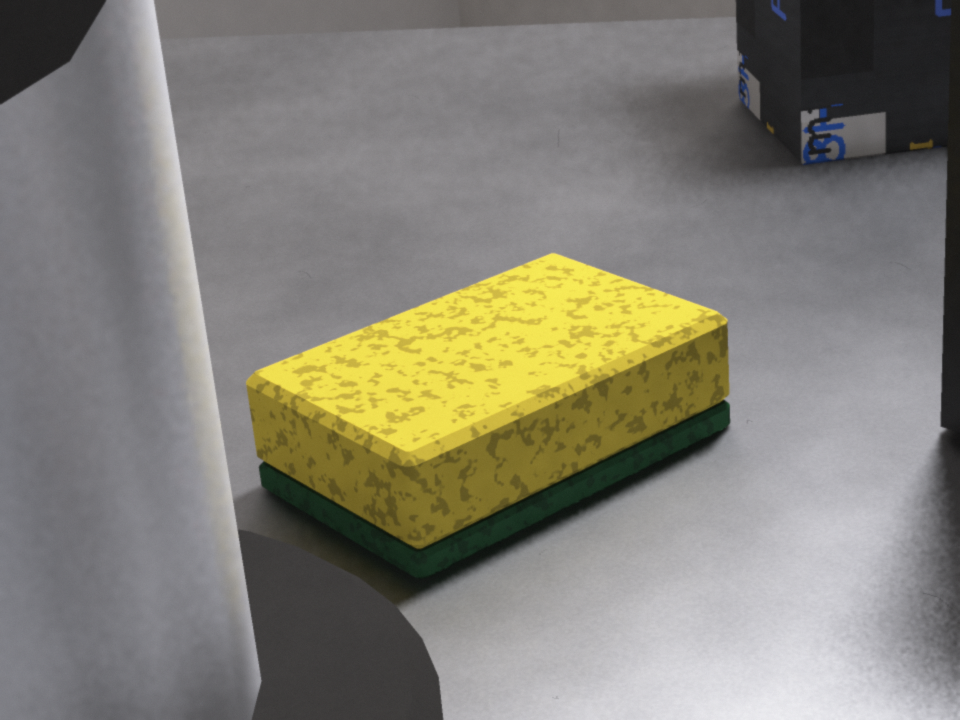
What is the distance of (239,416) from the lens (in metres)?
0.425

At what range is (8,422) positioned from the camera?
0.208 m

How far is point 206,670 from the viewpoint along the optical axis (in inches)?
9.51

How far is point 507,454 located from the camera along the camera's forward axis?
0.358m

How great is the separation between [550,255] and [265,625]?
6.56 inches

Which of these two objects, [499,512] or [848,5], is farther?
[848,5]

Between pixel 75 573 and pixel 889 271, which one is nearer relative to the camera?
pixel 75 573

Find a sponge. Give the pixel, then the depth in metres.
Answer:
(488, 409), 0.357 metres

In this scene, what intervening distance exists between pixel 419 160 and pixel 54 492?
0.372 meters

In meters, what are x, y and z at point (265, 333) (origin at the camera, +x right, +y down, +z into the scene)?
(-0.054, -0.007, 0.466)

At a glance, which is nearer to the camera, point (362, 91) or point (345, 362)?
point (345, 362)

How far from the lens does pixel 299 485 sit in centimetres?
38.0

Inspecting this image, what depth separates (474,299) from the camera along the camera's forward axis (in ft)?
1.333

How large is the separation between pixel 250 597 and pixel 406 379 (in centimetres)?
9.3

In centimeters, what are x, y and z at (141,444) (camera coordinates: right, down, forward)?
(-4.1, 1.0, 22.3)

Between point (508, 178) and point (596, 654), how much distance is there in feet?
0.827

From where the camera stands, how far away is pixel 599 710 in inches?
12.29

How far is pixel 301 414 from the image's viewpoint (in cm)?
36.7
